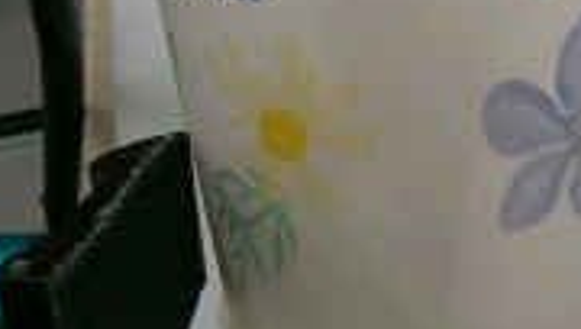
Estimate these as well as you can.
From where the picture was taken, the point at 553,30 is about 6.7 centimeters away.
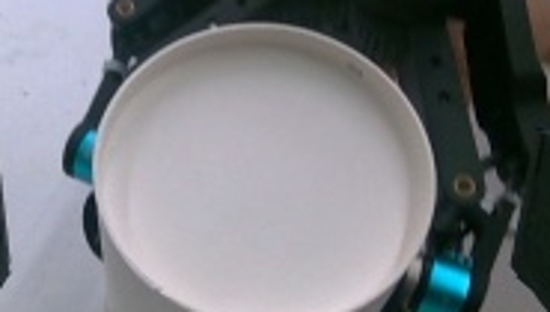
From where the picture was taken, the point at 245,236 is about 9.2 centimeters away.
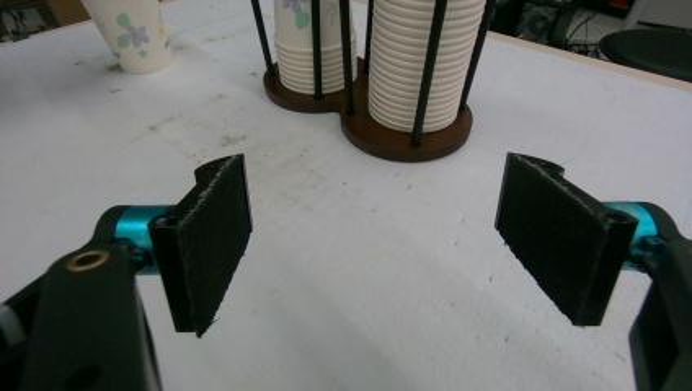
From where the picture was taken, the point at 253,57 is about 39.9 centimeters away.
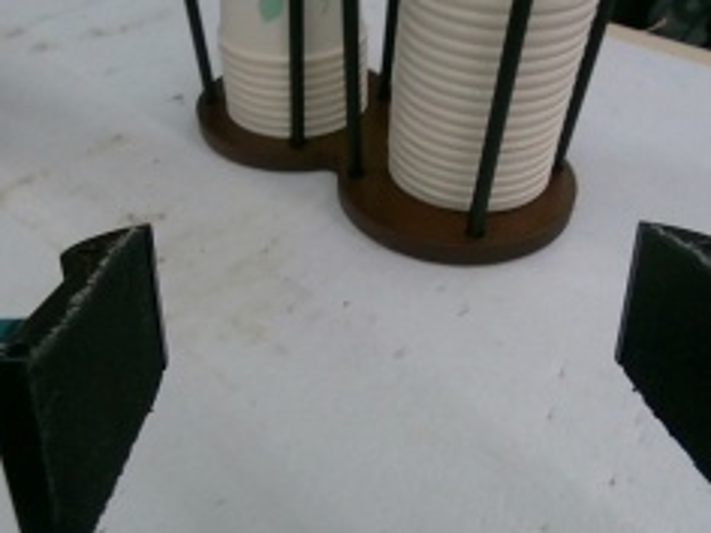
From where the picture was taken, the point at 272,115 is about 31.4 centimeters away.
